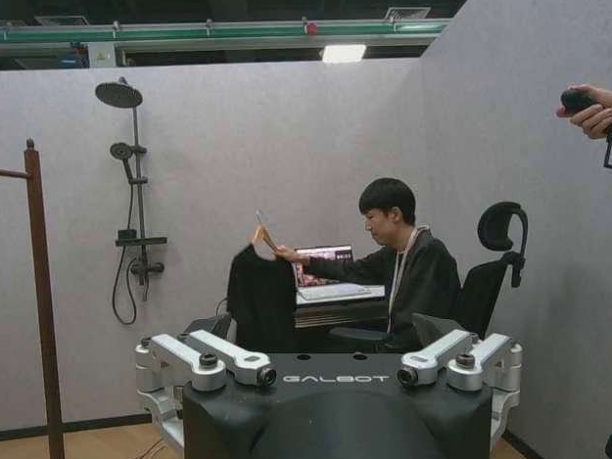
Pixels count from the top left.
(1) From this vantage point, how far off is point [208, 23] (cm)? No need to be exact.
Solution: 319 centimetres
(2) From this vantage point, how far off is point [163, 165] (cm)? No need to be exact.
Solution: 192 centimetres
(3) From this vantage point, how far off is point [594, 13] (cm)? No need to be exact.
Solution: 100 centimetres
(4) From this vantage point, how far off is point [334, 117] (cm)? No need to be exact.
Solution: 203 centimetres
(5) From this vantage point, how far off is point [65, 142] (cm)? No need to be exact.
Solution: 187 centimetres
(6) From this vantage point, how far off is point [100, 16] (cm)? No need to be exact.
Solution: 323 centimetres
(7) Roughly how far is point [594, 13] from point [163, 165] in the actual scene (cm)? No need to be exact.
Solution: 193 centimetres
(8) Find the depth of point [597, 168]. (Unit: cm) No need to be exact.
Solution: 101 centimetres
